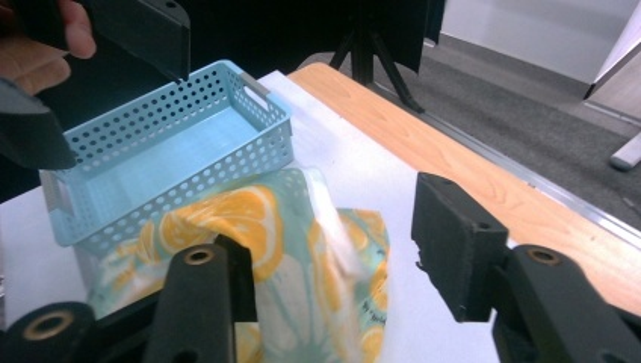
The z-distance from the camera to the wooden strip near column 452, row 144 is 48.8 cm.
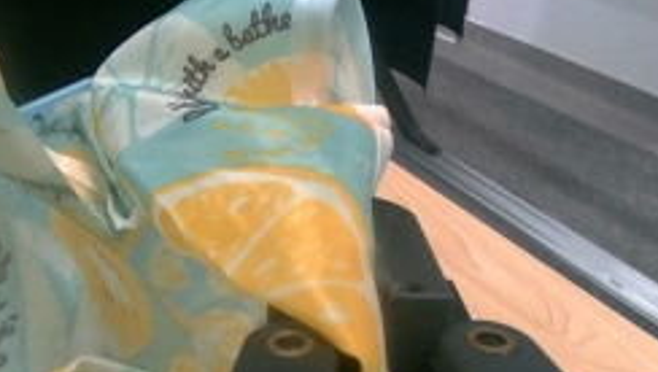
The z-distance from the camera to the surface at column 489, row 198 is 141.7 cm.
